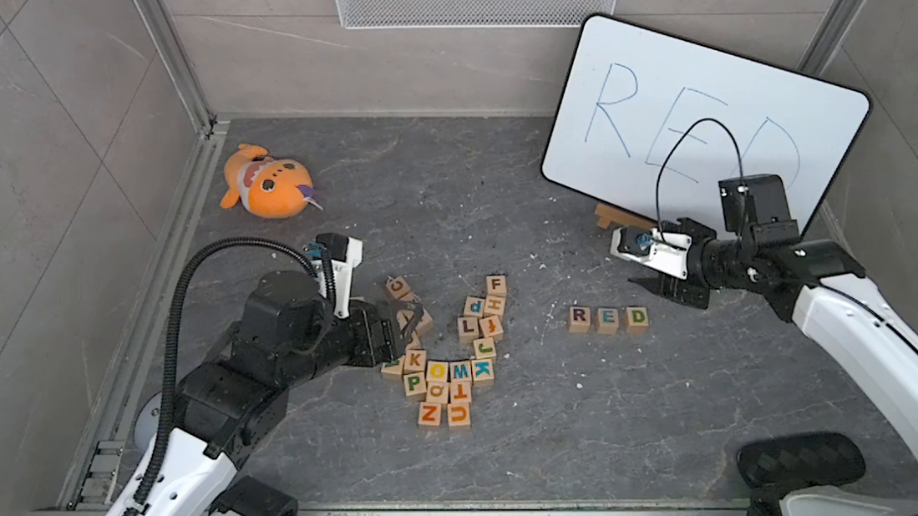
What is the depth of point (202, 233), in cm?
106.4
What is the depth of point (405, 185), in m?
1.128
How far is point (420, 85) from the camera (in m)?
1.241
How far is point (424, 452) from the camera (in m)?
0.832
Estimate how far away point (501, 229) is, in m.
1.065
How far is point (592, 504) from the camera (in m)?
0.803
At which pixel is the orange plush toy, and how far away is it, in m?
(264, 184), 1.014 m
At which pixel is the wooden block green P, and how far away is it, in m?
(415, 384), 0.862 m
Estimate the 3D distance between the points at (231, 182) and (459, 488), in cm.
62.3
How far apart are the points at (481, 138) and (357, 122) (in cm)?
25.6
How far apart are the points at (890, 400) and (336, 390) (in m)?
0.676
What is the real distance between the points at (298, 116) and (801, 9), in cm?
96.9
